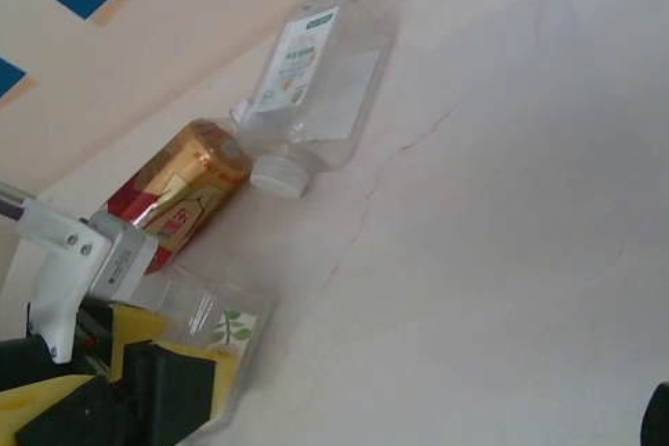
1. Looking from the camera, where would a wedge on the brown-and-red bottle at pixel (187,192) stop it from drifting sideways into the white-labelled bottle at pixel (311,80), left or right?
Right
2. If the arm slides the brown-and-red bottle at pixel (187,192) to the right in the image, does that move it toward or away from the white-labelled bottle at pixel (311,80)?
Toward
